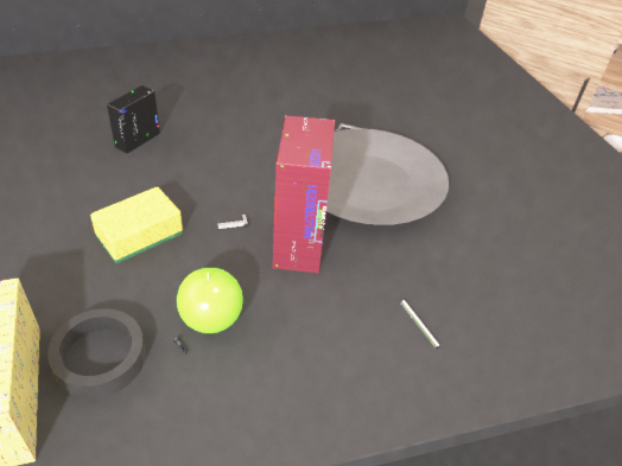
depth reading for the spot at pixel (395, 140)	93.2 centimeters
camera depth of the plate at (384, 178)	88.3 centimeters
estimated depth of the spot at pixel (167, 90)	103.2 centimeters
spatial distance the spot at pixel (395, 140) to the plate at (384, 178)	8.4 centimeters
